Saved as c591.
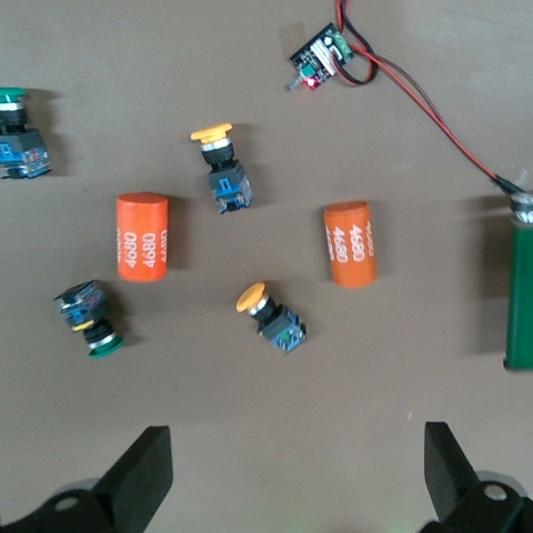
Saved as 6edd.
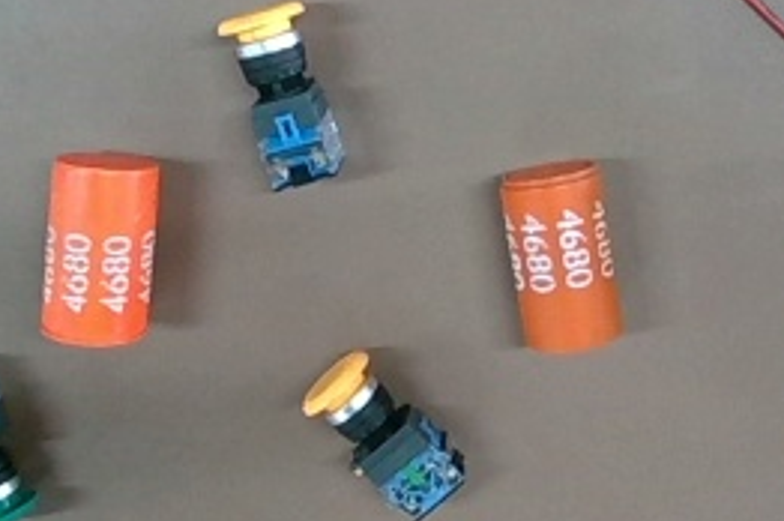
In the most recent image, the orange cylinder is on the right.
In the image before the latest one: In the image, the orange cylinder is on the left.
